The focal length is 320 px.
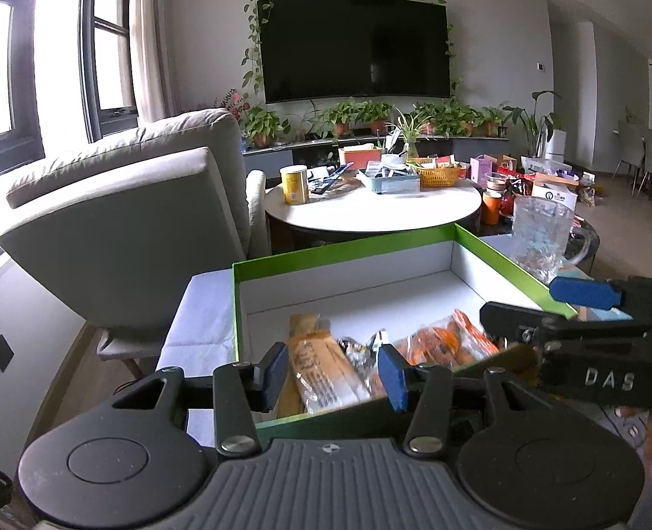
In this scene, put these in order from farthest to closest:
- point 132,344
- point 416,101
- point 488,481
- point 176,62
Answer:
point 416,101
point 176,62
point 132,344
point 488,481

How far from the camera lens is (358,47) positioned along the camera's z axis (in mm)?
2074

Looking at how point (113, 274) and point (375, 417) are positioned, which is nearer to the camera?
point (375, 417)

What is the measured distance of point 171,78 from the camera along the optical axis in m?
1.89

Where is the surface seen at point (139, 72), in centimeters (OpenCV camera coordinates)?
(-126.1, -131.4, 160.0)

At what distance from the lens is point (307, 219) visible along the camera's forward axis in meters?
0.88

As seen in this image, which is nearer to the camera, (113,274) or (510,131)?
(113,274)

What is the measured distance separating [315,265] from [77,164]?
0.52 meters

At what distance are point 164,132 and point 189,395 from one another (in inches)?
22.65

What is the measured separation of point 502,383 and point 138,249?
643 millimetres

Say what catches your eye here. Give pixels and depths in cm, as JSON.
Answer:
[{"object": "green box", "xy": [343, 254], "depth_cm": 35.2}]

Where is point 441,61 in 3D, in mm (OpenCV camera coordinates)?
(962, -1735, 2190)

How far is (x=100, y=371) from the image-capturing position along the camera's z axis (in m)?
0.92

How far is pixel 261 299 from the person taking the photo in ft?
1.15

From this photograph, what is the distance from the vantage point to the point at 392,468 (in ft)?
0.17

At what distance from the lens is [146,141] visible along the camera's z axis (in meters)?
0.50

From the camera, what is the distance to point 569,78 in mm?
2483

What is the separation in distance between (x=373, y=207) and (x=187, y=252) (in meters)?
0.53
